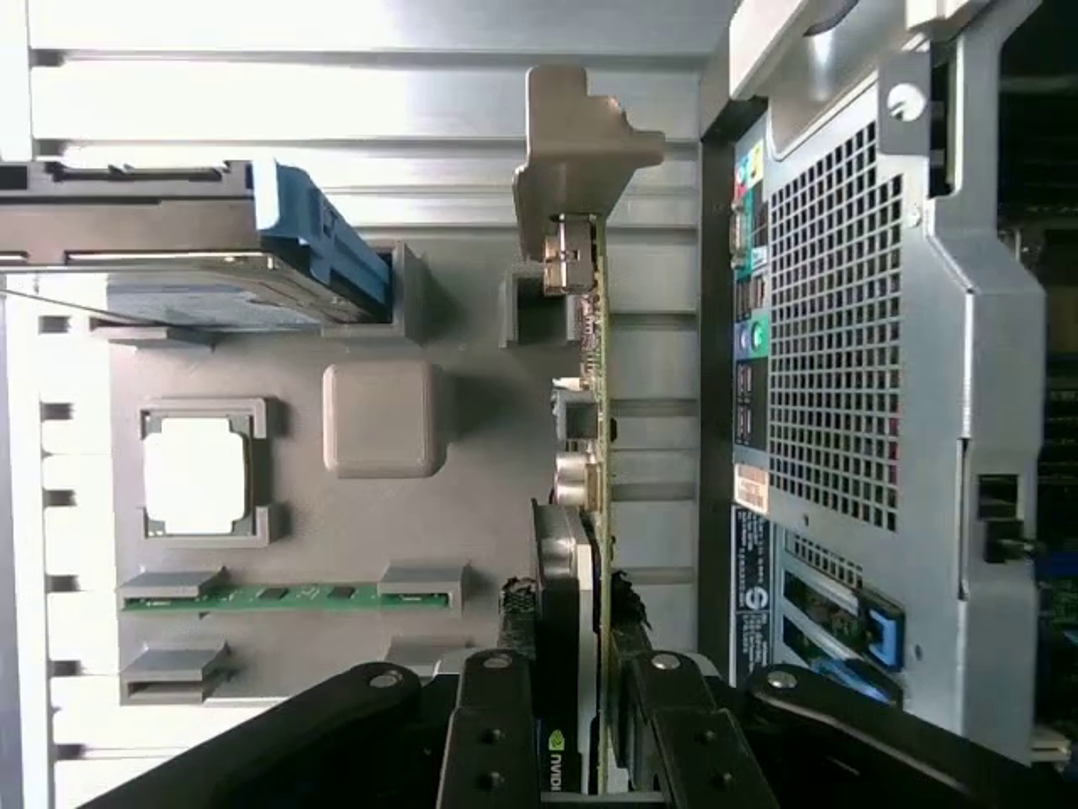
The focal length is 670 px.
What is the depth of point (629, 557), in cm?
31.3
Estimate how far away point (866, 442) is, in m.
0.185
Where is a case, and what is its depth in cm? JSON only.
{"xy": [875, 336], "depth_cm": 18.0}
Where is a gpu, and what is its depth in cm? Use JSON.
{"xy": [590, 422], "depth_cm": 14.6}
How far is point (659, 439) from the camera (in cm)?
31.1
